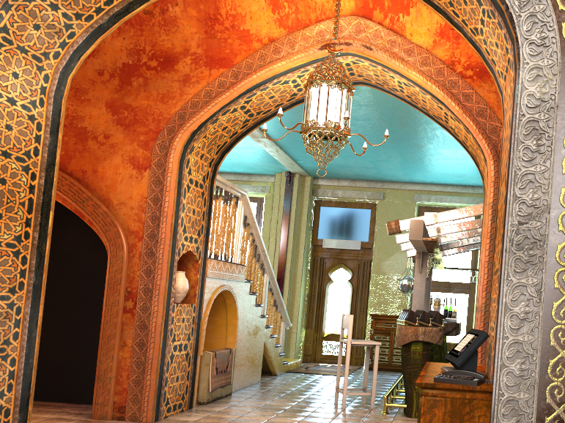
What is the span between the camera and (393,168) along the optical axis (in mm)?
13438

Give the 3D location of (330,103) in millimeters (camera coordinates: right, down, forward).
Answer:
(442, -1031, 6188)

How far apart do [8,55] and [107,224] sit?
9.64 feet

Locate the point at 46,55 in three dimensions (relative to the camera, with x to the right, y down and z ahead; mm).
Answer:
(-1755, -1160, 5452)

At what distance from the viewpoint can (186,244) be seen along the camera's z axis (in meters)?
8.04

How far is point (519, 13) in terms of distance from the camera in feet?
12.0

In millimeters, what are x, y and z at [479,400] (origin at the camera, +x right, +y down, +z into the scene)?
(1174, 1133, 3521)

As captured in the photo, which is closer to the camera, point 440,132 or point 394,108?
point 394,108

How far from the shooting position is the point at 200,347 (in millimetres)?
8568

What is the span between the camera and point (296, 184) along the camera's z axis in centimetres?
1491

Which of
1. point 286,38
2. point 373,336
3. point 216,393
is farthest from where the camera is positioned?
point 373,336

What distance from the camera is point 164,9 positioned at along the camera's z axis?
25.8ft

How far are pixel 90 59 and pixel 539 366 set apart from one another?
6.63 metres

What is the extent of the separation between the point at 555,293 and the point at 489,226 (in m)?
3.23

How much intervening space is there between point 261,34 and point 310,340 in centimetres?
897

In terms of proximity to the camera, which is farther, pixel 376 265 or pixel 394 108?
pixel 376 265

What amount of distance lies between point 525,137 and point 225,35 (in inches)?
195

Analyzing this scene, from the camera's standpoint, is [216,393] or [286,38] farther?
[216,393]

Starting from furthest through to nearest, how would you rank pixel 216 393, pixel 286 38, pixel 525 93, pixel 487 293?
pixel 216 393 → pixel 286 38 → pixel 487 293 → pixel 525 93

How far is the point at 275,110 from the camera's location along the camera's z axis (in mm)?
8548

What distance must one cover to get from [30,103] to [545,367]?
4280 millimetres

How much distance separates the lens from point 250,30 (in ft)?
25.1

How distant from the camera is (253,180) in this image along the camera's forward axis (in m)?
15.7
